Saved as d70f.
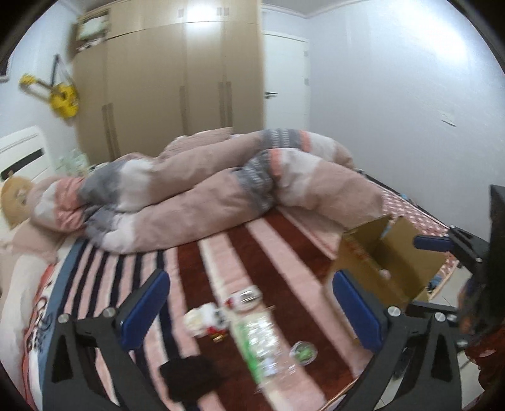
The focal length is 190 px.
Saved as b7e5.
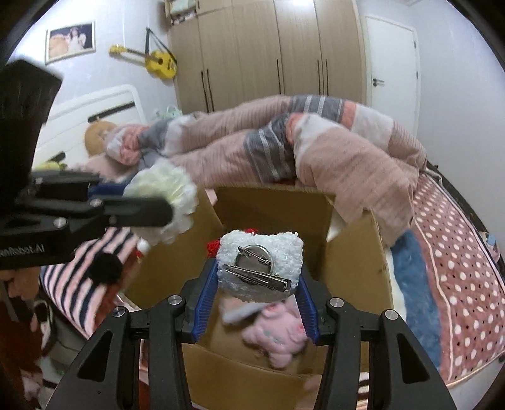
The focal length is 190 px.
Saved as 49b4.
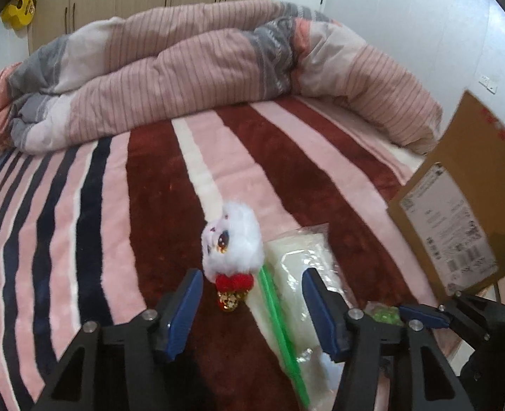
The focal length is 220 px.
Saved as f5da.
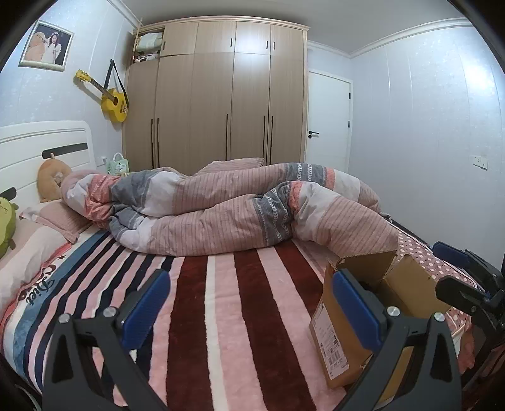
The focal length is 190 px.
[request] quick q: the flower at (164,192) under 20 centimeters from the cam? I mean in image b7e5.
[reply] Yes.
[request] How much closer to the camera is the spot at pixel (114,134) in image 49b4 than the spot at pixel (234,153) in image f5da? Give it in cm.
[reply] 175.2
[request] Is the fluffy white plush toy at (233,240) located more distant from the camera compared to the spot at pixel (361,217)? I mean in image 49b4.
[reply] No.
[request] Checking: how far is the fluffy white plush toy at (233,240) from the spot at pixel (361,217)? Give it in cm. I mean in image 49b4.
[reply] 16.1
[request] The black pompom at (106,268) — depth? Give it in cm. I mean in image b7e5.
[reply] 31.6
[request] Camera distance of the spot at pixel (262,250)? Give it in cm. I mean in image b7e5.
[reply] 10.6
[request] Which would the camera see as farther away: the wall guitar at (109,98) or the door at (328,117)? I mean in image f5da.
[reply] door
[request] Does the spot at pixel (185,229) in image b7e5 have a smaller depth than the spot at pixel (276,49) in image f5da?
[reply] Yes.
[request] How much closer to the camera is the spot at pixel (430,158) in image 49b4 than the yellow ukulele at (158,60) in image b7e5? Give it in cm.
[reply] 123.7
